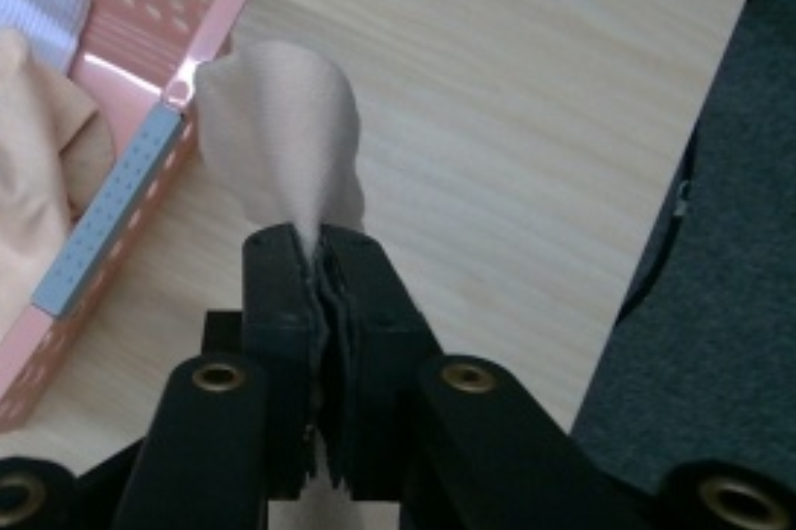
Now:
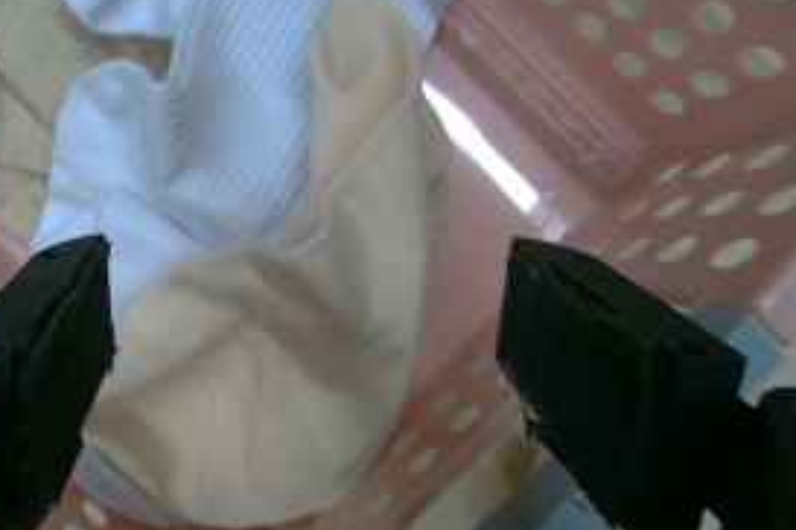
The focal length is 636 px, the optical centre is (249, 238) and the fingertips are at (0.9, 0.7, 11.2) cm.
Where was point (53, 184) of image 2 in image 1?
out of view
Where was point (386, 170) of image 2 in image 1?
[12, 108]
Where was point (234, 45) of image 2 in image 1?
out of view
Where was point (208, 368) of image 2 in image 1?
out of view
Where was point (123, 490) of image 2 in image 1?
out of view
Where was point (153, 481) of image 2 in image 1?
out of view
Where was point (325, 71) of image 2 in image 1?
out of view
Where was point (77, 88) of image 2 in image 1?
out of view
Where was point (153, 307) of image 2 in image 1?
out of view
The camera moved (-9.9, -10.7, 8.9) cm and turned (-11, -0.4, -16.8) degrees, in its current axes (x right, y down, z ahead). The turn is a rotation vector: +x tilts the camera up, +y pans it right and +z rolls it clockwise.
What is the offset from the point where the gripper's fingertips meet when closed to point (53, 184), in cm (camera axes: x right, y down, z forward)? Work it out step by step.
Same point in image 1: out of view, so can't triangulate
Depth by eye ~ 18.1 cm
Right of the camera = (x - centre x) * depth / focal length = (53 - 249) * 18.1 / 636 = -5.6 cm
Down from the camera = (y - centre y) * depth / focal length = (184 - 238) * 18.1 / 636 = -1.5 cm
Offset = (right, down, depth) - fingertips = (-5.6, -1.5, 18.1) - (0.9, 0.7, 11.2) = (-6.5, -2.2, 6.9) cm
Is that point where the fingertips would close? no
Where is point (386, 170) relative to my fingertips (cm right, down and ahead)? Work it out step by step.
Same point in image 1: (12, 108)
Lens distortion: small
Without the rotation = (12, 108) rotated by (11, 0.4, 16.8) degrees = (70, -93)
Shift in x = 70 - 386 = -316 px
Pixels from centre = 70 - 249 = -179 px
Depth = (focal length * move right - pixels from centre * move ahead) / shift = (636 * (-9.9) - (-179) * 8.9) / (-316) = (-6296.4 - (-1593.1)) / (-316) = -4703.3 / (-316) = 14.9 cm
Right of the camera = (x - centre x) * depth / focal length = (386 - 249) * 14.9 / 636 = 3.2 cm
Down from the camera = (y - centre y) * depth / focal length = (170 - 238) * 14.9 / 636 = -1.6 cm
Offset = (right, down, depth) - fingertips = (3.2, -1.6, 14.9) - (0.9, 0.7, 11.2) = (2.3, -2.3, 3.7) cm
Is that point where the fingertips would close? no
